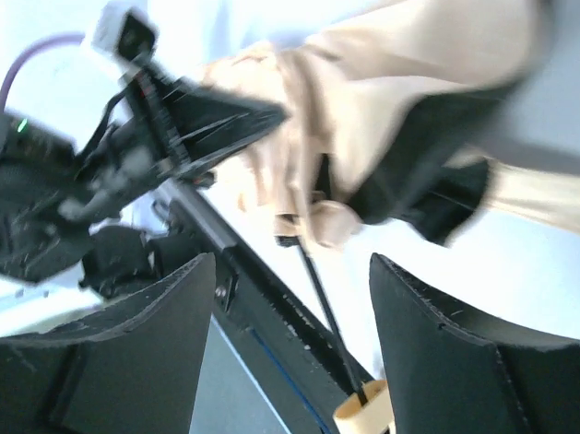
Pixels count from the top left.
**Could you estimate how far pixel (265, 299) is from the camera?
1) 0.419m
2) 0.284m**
1)

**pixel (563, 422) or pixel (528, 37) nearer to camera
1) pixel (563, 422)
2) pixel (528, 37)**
1)

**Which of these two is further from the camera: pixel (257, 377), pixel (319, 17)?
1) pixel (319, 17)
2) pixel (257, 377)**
2)

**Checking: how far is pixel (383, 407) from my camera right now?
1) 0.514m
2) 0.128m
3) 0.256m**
3)

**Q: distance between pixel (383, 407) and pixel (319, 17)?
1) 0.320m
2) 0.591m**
1)

